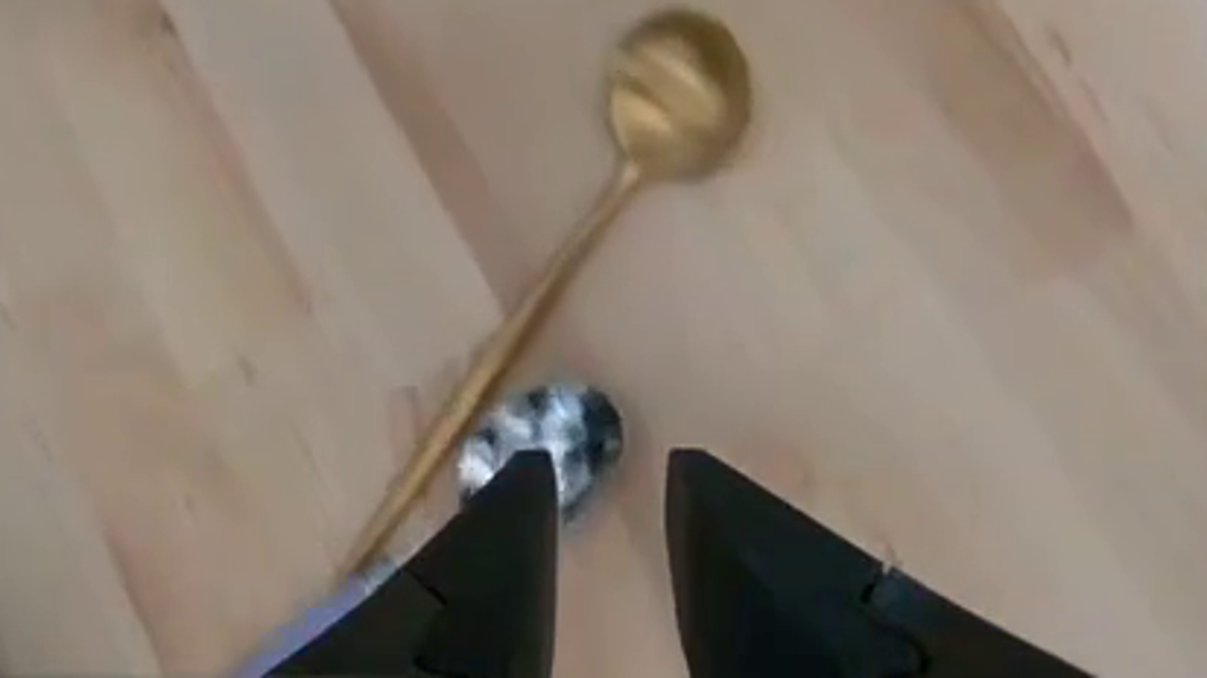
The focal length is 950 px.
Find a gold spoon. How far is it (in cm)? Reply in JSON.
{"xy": [679, 100], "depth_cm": 22.9}
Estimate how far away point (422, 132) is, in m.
0.262
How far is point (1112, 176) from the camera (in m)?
0.218
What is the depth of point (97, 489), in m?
0.277
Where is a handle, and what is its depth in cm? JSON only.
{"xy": [498, 355], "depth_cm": 24.6}
